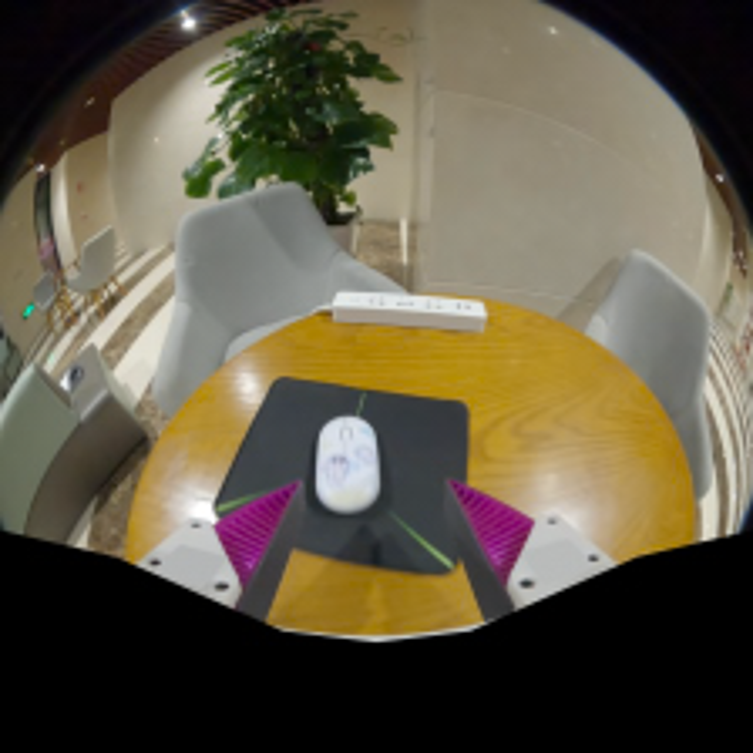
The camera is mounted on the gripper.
How wide is the small white mouse, for grasping purposes? Measure in mm. No need to be exact. Leave out the unit. Answer: 56
